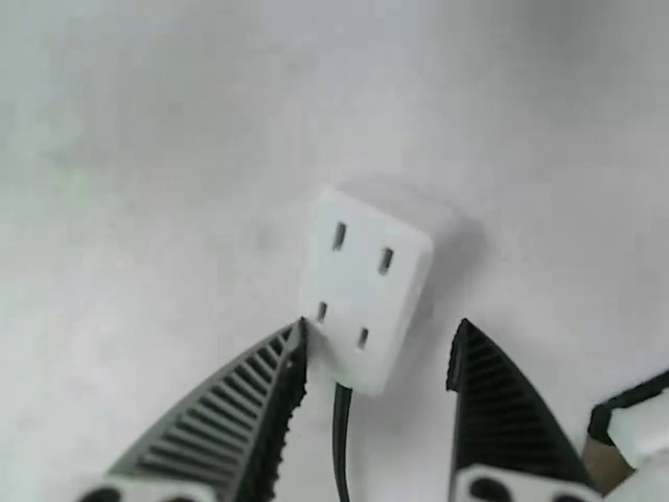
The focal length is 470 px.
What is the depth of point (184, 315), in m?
0.149
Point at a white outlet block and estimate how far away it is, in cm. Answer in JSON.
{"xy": [370, 256], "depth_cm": 11.9}
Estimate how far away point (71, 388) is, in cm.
16.2
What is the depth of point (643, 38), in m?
0.114
